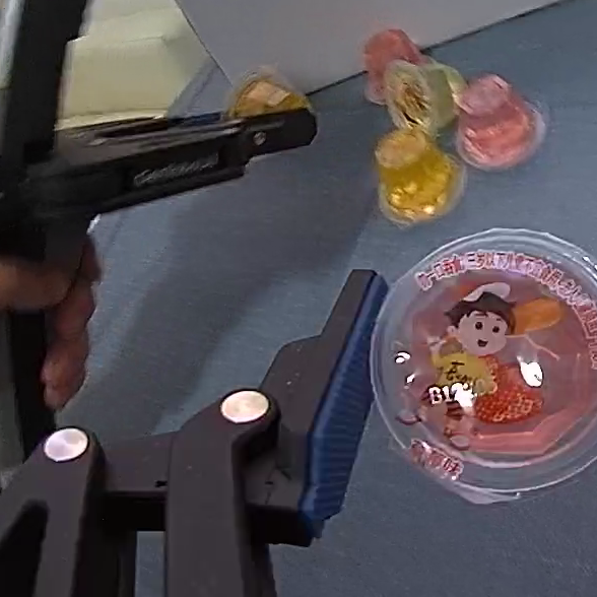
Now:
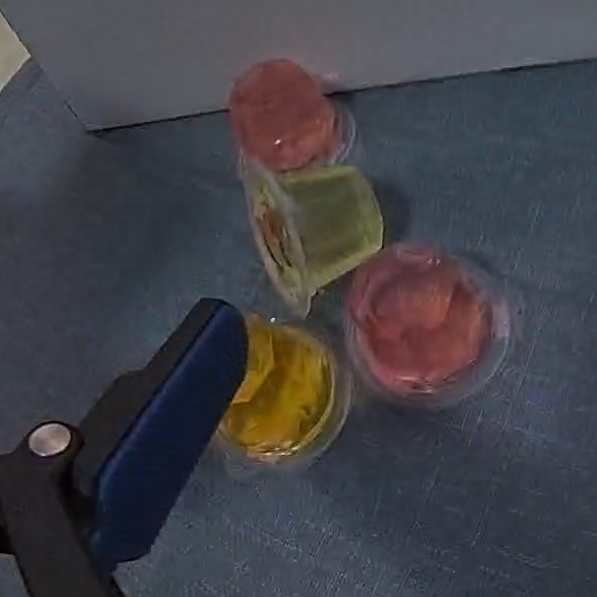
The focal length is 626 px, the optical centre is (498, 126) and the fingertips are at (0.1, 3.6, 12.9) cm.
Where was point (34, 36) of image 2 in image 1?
[214, 43]
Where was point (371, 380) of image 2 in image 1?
[476, 163]
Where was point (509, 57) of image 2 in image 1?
[515, 8]
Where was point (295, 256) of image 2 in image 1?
[427, 101]
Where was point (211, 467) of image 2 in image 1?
[391, 232]
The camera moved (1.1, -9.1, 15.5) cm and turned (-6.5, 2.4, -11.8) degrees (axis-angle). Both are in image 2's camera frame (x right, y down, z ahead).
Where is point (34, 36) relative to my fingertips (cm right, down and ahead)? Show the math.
Same point in image 1: (214, 43)
Lens distortion: too large to triangulate
Depth ≈ 19.6 cm
Right of the camera ≈ -18.4 cm
Down from the camera ≈ -3.6 cm
From the fingertips = (right, down, depth) - fingertips = (-18.4, -3.6, 19.6) - (0.1, 3.6, 12.9) = (-18.5, -7.2, 6.7) cm
Between the fingers? no
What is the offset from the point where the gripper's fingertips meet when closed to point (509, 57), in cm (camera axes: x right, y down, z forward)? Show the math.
Same point in image 1: (515, 8)
Lens distortion: small
Corrected for the turn = (515, 8) rotated by (6.5, -2.4, 11.8) degrees = (521, -63)
Parallax in y = -63 - 57 = -120 px
Pixels from centre = -63 - 126 = -189 px
Depth = (focal length * move down - pixels from centre * move ahead) / parallax = (626 * (-9.1) - (-189) * 15.5) / (-120) = (-5696.6 - (-2929.5)) / (-120) = -2767.1 / (-120) = 23.1 cm
Right of the camera = (x - centre x) * depth / focal length = (509 - 498) * 23.1 / 626 = 0.4 cm
Down from the camera = (y - centre y) * depth / focal length = (57 - 126) * 23.1 / 626 = -2.5 cm
From the fingertips = (right, down, depth) - fingertips = (0.4, -2.5, 23.1) - (0.1, 3.6, 12.9) = (0.3, -6.1, 10.2) cm
Between the fingers? no
